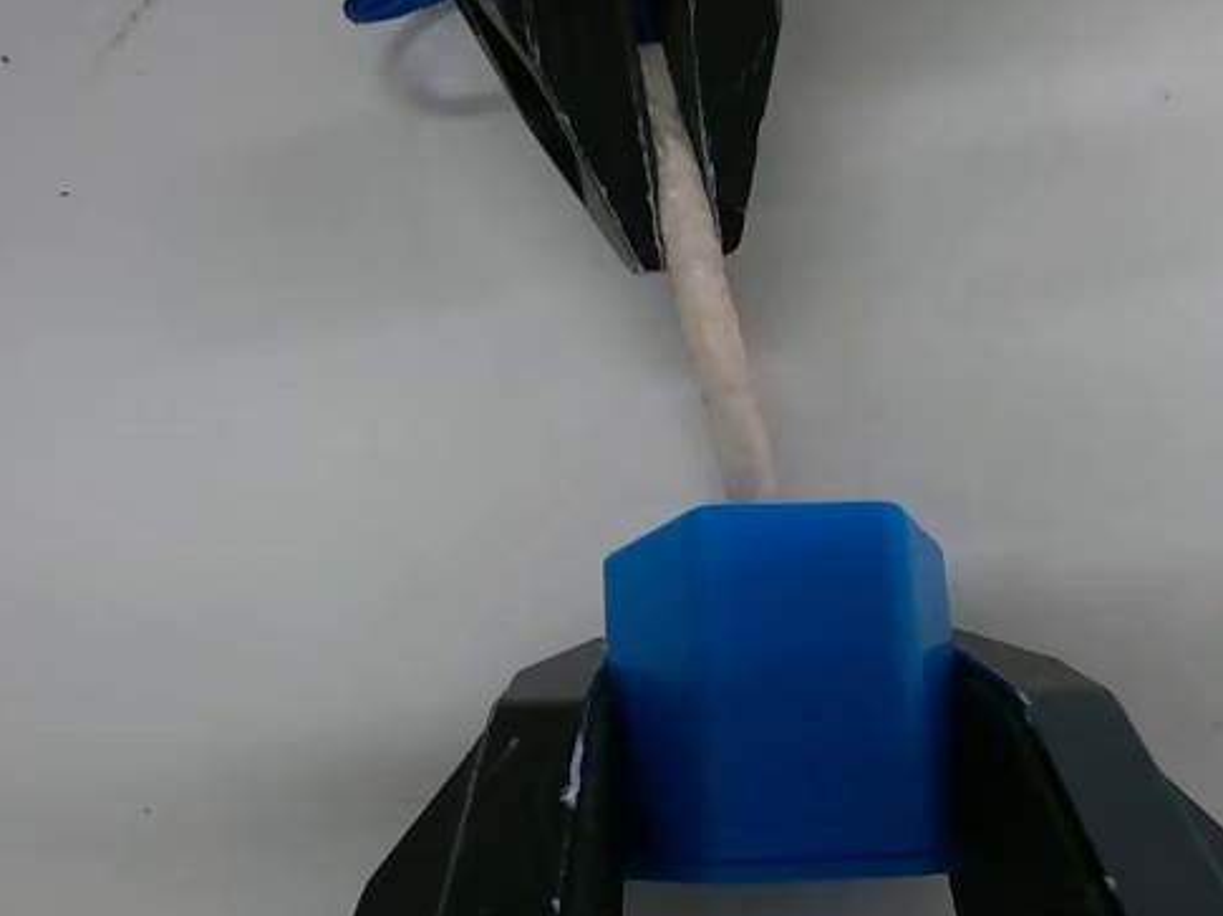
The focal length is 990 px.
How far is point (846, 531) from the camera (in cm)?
7.8
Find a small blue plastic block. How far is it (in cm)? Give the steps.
Pixel: (777, 632)
Edges: (775, 504), (783, 878)
Size in the image = sqrt((783 - 775)**2 + (878 - 504)**2) = 374 px
Real size ~ 2.9 cm
Depth = focal length * real size / size in the image = 990 * 2.9 / 374 = 7.7 cm
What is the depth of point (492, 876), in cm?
6.3
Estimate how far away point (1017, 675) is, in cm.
7.8
